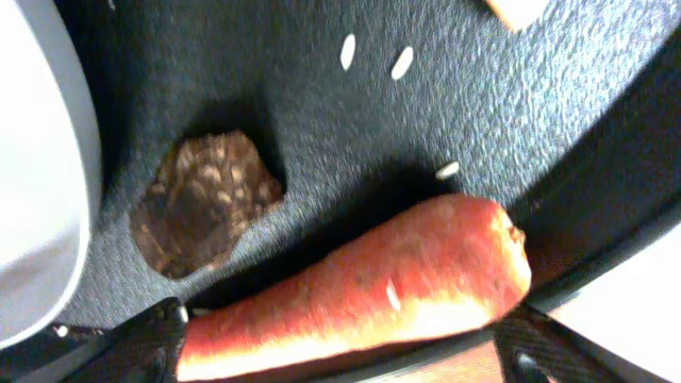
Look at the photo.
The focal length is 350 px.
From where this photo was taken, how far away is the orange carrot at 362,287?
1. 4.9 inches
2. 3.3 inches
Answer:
2
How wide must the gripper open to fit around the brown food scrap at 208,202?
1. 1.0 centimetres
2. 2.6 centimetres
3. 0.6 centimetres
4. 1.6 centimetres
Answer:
2
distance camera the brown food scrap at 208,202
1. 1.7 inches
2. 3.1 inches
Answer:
2
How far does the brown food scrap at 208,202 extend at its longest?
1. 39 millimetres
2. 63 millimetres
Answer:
1
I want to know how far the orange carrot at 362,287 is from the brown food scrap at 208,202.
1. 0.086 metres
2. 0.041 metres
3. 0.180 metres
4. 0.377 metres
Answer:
2
